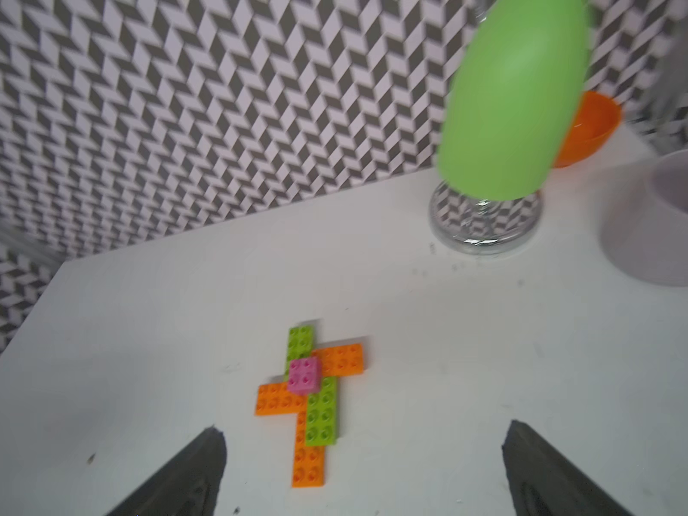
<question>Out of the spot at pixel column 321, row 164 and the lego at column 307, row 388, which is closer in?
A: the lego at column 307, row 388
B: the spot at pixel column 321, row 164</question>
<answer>A</answer>
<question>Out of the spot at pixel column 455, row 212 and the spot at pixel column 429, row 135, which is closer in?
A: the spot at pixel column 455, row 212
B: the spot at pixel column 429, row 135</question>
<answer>A</answer>
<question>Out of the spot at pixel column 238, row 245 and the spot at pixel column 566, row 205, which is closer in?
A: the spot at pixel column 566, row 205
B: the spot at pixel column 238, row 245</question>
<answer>A</answer>
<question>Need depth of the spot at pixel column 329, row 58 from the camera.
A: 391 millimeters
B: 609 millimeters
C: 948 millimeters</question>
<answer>A</answer>
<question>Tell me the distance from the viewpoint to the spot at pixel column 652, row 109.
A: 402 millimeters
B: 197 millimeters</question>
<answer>A</answer>
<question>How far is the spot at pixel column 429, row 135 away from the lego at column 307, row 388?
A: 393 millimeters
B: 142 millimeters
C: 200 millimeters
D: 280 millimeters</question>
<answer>A</answer>
